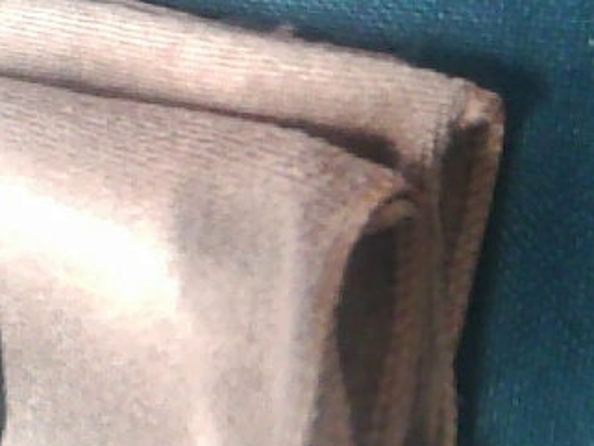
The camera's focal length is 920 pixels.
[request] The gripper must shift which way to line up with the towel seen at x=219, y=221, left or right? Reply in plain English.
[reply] The lateral correction needed for the towel seen at x=219, y=221 is to the left.
